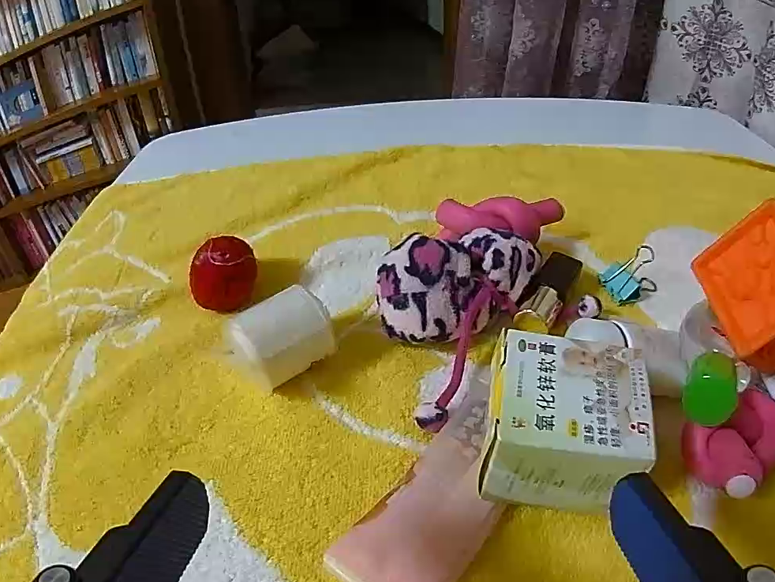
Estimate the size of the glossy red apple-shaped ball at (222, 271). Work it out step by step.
True size ≈ 4.2 cm
Endpoints: (214, 312), (231, 235)
Apparent size = √((231 − 214)² + (312 − 235)²) = 79 px
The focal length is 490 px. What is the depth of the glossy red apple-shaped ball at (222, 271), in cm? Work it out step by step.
Distance = focal length × true size ÷ apparent size = 490 × 4.2 ÷ 79 = 26.1 cm
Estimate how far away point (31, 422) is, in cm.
20.5
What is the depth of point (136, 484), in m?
0.183
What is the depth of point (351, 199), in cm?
34.4
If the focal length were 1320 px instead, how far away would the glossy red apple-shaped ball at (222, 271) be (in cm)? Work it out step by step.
Distance = focal length × true size ÷ apparent size = 1320 × 4.2 ÷ 79 = 70.2 cm
